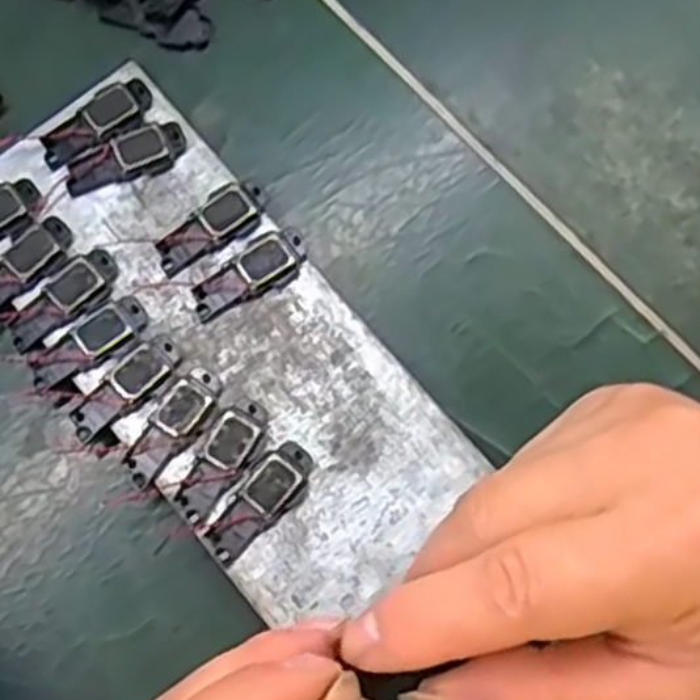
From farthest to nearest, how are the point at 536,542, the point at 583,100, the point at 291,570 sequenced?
the point at 583,100
the point at 291,570
the point at 536,542

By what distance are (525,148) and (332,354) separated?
0.096 meters

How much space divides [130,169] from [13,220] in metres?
0.040

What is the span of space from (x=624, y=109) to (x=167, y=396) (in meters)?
0.177

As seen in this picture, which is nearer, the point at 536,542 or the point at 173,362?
the point at 536,542

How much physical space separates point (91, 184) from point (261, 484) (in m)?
0.112

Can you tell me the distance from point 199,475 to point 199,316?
0.162 feet

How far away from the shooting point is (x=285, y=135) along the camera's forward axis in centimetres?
31.6

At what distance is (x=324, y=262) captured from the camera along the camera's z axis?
11.97 inches

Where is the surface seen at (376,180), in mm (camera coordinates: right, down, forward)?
(8, -54, 314)

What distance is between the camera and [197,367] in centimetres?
28.2

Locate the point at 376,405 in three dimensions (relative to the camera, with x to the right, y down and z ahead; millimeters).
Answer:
(8, 17, 282)

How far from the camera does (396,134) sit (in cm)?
31.9

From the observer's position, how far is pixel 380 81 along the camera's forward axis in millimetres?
324

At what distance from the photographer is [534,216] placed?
1.026ft

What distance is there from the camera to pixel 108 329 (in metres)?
0.282

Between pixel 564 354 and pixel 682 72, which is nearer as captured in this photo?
pixel 564 354

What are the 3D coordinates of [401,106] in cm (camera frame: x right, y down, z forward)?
(1.7, -7.9, 32.2)

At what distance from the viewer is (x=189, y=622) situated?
0.890 ft

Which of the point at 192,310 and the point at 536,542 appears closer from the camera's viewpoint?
the point at 536,542

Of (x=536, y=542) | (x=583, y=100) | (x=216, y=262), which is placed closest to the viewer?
(x=536, y=542)

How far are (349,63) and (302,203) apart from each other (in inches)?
2.09

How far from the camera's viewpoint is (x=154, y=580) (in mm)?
273
